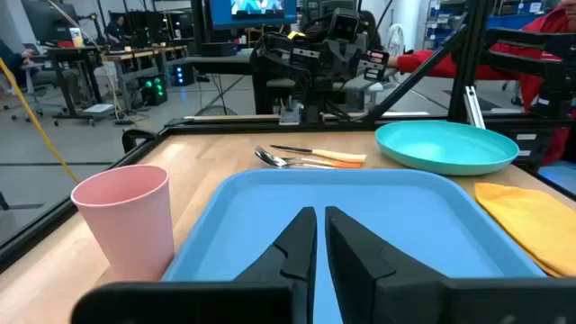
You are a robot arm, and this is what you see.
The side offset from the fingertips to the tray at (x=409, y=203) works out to 6.3 in right.
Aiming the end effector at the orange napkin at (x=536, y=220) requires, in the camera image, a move down.
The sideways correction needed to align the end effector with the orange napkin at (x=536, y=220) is 11.8 in right.
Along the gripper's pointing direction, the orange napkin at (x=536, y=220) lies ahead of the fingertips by 8.8 in.
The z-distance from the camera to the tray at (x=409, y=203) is 16.5 in.
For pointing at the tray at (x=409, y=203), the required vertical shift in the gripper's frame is down.
